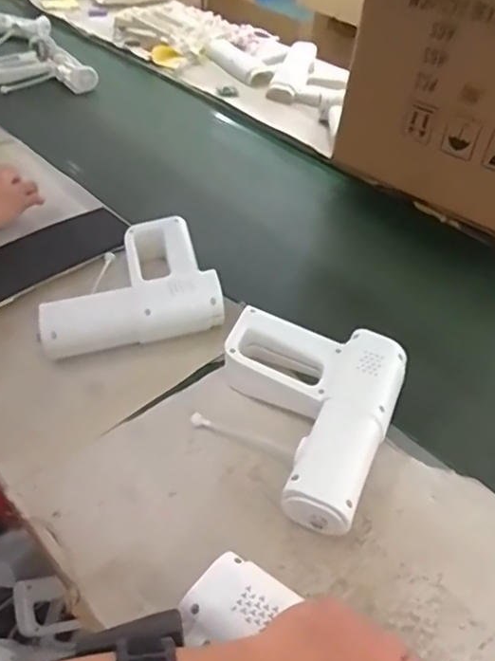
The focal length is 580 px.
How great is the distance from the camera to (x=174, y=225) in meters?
0.765

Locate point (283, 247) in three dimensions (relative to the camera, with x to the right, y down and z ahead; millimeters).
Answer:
(68, -161, 1120)

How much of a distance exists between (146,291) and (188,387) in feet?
0.391

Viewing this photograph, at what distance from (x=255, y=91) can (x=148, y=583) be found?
1.079m

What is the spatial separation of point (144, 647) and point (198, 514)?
0.192 m

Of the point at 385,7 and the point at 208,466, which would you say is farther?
the point at 385,7

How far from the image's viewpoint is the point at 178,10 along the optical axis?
162.5cm

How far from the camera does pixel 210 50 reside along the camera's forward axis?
4.621 ft

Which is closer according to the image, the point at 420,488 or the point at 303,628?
the point at 303,628

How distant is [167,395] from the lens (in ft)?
2.079

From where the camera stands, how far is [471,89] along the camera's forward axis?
0.777 m

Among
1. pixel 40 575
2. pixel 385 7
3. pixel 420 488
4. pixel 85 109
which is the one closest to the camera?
pixel 420 488

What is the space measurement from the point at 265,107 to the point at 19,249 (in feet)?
2.282

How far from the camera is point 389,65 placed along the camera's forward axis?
2.778 ft

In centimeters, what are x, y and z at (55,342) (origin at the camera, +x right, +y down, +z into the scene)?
(-21.5, 1.4, 63.4)

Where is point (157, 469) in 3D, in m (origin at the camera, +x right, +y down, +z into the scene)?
(-0.088, 0.137, 0.560)

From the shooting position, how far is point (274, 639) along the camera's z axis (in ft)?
1.184

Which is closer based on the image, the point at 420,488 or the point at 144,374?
the point at 420,488

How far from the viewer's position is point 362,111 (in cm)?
91.3

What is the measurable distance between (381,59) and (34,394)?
672mm

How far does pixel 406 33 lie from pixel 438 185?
0.211 metres

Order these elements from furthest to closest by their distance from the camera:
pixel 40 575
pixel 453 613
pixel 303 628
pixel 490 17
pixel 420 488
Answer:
pixel 40 575, pixel 490 17, pixel 420 488, pixel 453 613, pixel 303 628

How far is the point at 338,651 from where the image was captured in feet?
1.161
